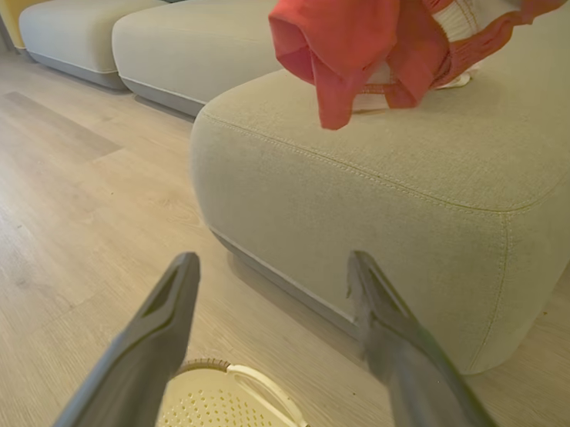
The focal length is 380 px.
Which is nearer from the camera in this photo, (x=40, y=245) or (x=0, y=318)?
(x=0, y=318)

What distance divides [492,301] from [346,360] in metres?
0.29

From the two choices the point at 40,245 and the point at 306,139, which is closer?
the point at 306,139

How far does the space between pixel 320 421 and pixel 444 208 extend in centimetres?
35.3

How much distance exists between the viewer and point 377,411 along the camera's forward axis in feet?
1.75

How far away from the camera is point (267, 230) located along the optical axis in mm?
569

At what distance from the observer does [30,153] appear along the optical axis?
1.35 metres

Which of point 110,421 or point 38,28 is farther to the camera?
point 38,28

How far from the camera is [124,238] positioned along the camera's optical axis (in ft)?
2.99

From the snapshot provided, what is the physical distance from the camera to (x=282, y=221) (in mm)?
529

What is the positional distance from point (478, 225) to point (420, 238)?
5.6 centimetres

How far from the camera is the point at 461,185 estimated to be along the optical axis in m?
0.38

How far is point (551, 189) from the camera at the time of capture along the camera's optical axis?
386 mm

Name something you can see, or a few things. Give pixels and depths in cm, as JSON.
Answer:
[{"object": "seat", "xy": [410, 182], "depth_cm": 39.6}]

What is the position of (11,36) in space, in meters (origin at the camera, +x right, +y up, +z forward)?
(-1.830, 1.189, 2.482)

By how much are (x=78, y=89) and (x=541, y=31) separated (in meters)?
2.02

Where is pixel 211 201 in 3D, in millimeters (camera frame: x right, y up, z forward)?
(-128, 21, 658)

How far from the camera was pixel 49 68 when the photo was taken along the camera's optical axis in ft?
7.88
